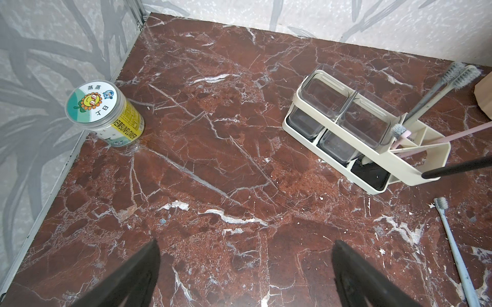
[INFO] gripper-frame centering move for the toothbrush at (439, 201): 37.3 cm to the right, then 13.9 cm down
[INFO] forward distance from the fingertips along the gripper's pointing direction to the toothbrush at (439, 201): 19.0 cm
